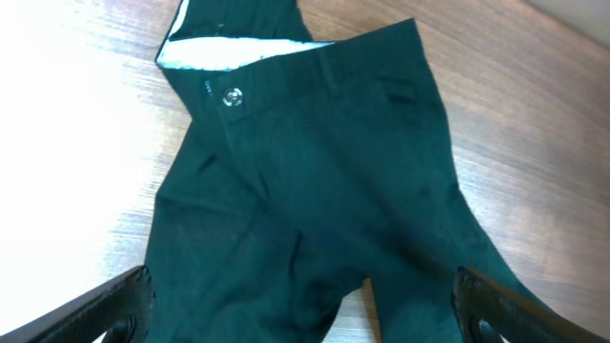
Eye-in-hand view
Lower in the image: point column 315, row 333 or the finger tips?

Point column 315, row 333.

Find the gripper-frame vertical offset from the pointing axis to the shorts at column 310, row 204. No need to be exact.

Down 4 inches.

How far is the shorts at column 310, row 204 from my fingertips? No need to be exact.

9 inches.

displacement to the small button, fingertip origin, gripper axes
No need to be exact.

Left 3 inches, then up 0 inches, then forward 9 inches.

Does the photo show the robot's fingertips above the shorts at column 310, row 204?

No.

